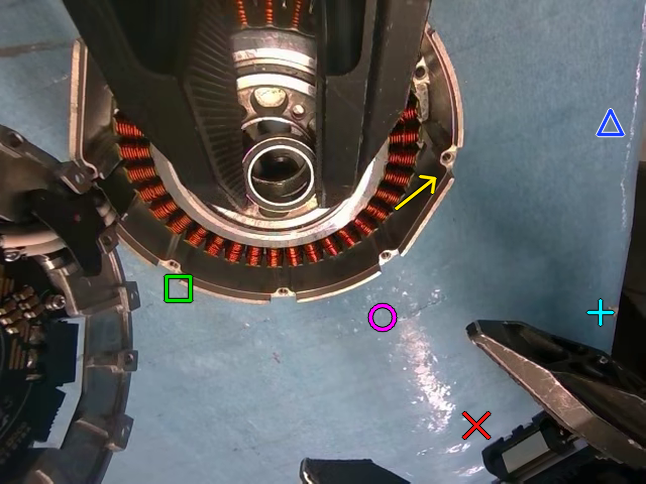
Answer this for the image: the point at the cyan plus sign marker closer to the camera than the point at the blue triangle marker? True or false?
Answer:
false
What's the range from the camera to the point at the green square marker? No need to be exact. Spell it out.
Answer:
seventeen centimetres
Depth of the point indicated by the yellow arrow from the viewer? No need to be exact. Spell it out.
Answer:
eleven centimetres
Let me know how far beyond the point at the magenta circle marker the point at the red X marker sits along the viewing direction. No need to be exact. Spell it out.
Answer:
seven centimetres
